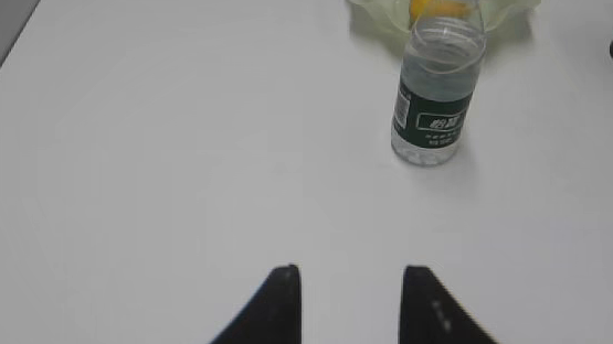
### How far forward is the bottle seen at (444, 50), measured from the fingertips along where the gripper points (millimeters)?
276mm.

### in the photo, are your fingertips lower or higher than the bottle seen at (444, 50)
Lower.

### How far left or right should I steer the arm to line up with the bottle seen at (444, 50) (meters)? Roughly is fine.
0.07m to the right.

